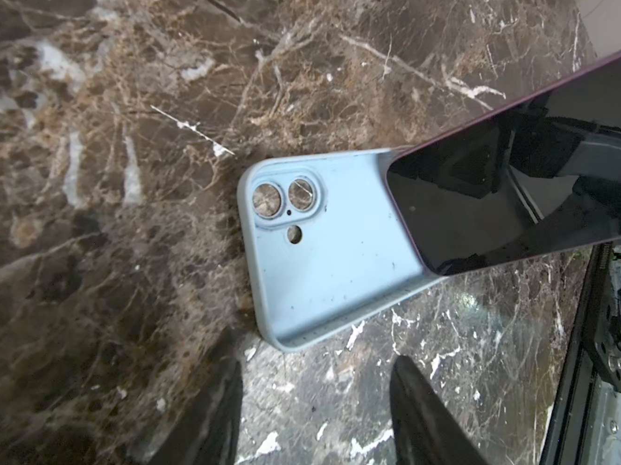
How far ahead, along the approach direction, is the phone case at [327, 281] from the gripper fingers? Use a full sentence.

The forward offset of the phone case from the gripper's fingertips along the gripper's axis is 2.1 inches.

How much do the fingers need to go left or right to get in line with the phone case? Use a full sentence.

In the left-right direction, the phone case is displaced from the claw by 0.3 inches right.

